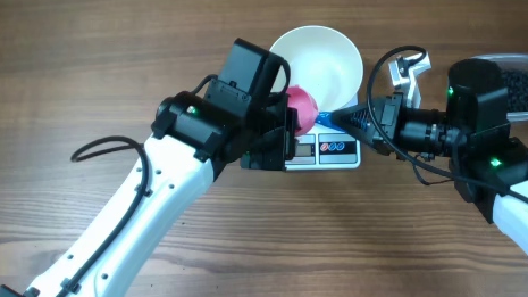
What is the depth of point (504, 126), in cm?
58.5
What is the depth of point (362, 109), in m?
0.687
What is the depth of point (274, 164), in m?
0.662
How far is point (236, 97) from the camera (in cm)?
54.6
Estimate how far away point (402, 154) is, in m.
0.686
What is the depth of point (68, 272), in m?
0.414
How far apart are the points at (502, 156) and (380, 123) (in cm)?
15.5
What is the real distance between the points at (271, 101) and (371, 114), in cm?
14.0
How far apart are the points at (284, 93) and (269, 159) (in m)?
0.086
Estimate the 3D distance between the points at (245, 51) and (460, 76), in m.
0.239
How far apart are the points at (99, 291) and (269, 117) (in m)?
0.296
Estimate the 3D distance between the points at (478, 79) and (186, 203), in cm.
33.8
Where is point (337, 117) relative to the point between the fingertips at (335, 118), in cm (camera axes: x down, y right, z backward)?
-0.1, 0.3, 0.9
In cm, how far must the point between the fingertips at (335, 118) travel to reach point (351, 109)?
2.8
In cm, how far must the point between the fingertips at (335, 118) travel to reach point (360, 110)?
4.1
